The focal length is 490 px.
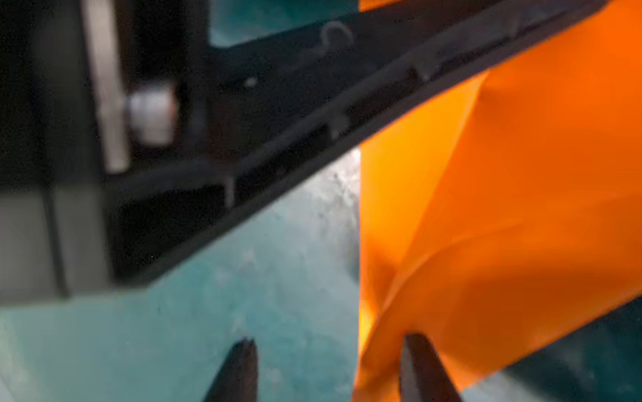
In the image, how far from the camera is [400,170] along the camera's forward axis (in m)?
0.105

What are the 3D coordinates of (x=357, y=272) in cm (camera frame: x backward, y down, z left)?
(-12.1, 1.4, -0.9)

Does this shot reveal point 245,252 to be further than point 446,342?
Yes

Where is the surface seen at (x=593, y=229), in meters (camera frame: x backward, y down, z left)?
(-0.088, 0.004, -0.047)

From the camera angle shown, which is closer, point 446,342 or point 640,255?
point 640,255

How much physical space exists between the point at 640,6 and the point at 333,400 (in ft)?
0.356

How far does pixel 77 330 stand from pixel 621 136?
187 millimetres

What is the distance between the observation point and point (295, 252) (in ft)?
0.423

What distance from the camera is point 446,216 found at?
99 mm

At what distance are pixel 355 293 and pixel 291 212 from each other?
0.023 metres

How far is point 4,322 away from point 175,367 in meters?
0.106

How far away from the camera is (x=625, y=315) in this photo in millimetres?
94

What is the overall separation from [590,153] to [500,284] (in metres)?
0.030

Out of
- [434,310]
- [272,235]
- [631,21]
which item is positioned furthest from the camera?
[272,235]

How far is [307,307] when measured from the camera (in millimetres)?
132

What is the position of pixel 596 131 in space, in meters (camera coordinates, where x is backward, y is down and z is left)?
(-0.082, -0.011, -0.046)

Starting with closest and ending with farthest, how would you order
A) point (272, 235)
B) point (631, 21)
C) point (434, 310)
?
point (631, 21) < point (434, 310) < point (272, 235)

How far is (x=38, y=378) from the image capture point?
220 millimetres

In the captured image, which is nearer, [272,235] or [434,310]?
[434,310]

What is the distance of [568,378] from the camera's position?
10.4 cm

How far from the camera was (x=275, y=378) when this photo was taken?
14.6cm

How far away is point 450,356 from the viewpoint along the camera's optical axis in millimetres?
112
